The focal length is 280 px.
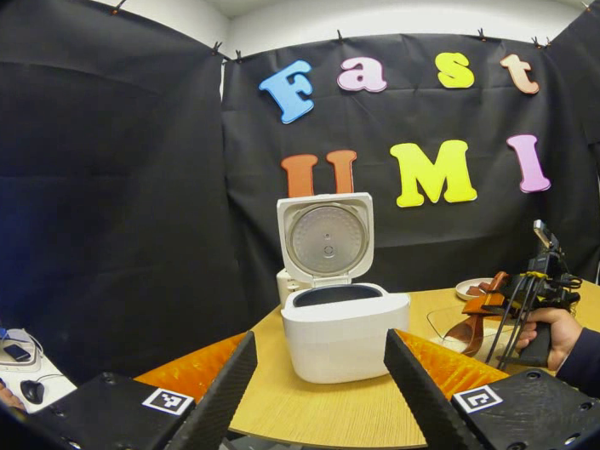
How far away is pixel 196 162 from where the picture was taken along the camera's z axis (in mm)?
990

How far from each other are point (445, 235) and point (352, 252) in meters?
0.518

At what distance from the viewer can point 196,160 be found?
0.992 m

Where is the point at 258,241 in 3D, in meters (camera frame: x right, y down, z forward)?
(-0.178, 0.079, 1.147)

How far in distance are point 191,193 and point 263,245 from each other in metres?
0.384

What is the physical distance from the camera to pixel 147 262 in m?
0.785

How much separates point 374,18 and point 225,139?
1.082 meters

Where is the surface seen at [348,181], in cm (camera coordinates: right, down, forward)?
(19.1, -19.6, 105.3)

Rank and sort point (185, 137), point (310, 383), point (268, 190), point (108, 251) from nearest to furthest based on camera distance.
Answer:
point (310, 383) → point (108, 251) → point (185, 137) → point (268, 190)

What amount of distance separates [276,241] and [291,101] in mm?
705

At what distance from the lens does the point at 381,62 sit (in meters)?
0.991

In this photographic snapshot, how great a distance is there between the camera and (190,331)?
0.872 meters

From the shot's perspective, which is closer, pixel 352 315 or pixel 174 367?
pixel 174 367

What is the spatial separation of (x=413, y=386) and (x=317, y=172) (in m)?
1.050

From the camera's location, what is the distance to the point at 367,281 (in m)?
0.998

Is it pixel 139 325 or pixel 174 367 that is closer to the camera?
pixel 174 367

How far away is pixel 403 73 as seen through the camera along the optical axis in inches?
38.00

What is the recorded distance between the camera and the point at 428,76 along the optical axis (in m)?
0.915

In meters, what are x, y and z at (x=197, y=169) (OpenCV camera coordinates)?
(-0.408, -0.241, 0.995)

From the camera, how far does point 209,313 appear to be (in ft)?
3.163

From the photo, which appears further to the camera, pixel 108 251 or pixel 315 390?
pixel 108 251

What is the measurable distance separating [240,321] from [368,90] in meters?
1.262

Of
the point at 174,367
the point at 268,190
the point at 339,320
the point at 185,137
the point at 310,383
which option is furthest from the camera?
the point at 268,190
